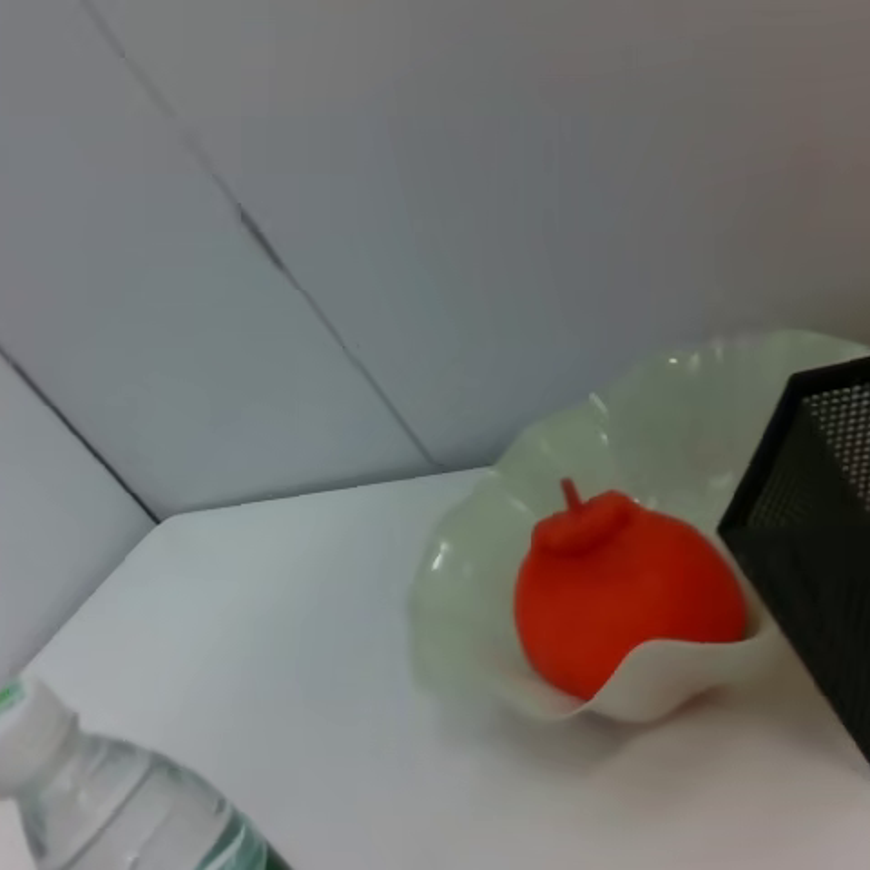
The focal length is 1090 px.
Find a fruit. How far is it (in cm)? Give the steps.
Pixel: (617, 575)
Opposite edges: (515, 613), (706, 539)
Size in the image = sqrt((706 - 515)^2 + (613 - 539)^2) = 205 px
Physical size ≈ 7.9 cm
Distance = focal length * physical size / size in the image = 1090 * 7.9 / 205 = 42.0 cm
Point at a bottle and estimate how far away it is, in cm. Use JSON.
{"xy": [106, 805], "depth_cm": 34.0}
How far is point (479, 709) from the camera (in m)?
0.494
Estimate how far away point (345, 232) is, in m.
0.625
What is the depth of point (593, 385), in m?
0.611
